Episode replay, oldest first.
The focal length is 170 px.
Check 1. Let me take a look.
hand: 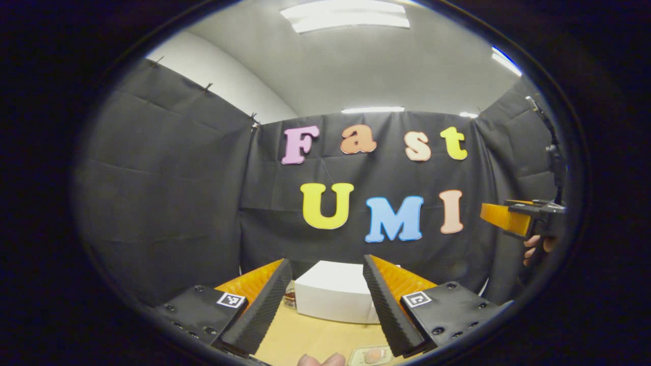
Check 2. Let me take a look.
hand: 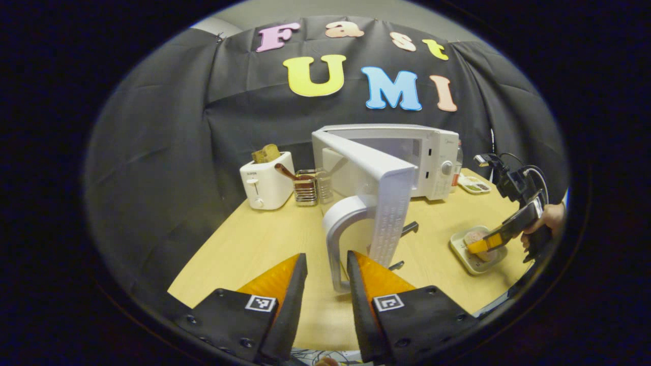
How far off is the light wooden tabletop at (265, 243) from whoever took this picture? 15.4 inches.
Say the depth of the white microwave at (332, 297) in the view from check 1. 19.7 inches.
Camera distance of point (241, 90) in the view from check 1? 64.3 inches.
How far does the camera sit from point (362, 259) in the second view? 4.7 inches.
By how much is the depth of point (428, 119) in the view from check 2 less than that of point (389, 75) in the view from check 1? 36.6 inches.
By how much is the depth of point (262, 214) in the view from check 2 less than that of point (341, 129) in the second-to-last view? 26.1 inches.
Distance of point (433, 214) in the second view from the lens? 16.8 inches.
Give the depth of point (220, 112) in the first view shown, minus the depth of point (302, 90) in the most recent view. 9.5 inches.
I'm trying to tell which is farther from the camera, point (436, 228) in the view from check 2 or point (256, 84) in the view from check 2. Point (256, 84) in the view from check 2.
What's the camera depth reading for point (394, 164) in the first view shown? 41.4 inches.
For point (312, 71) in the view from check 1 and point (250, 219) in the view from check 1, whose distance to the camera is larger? Point (312, 71) in the view from check 1.
